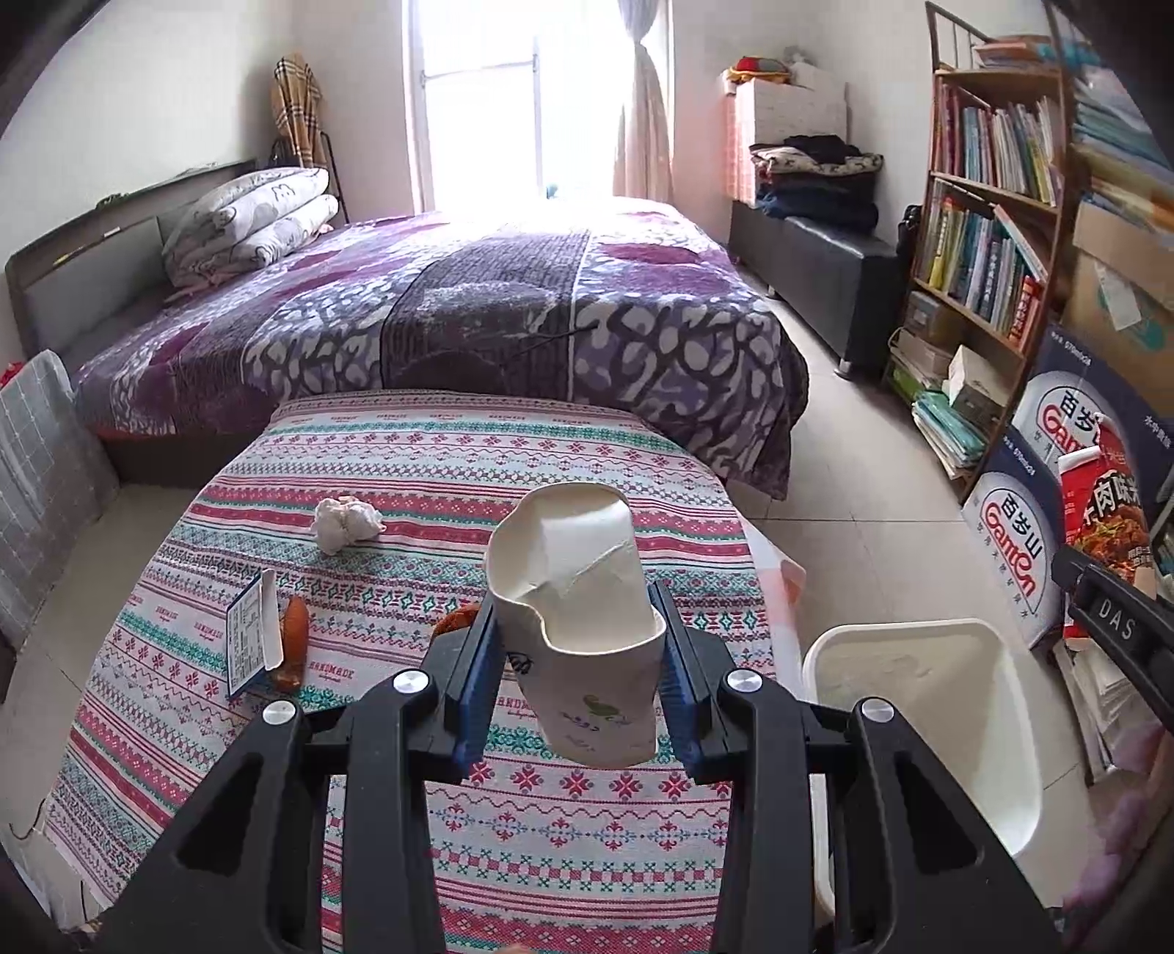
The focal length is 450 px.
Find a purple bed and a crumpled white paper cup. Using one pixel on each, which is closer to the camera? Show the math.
Purple bed: pixel (456, 309), depth: about 54.4 cm
Crumpled white paper cup: pixel (580, 632), depth: about 9.5 cm
Comparison: 9.5 < 54.4
Answer: crumpled white paper cup
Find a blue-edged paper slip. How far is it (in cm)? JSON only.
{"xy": [252, 646], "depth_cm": 24.1}
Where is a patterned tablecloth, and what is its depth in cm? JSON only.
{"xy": [412, 485], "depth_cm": 39.5}
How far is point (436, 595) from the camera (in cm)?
31.9
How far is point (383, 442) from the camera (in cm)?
45.1
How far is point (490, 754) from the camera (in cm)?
23.0
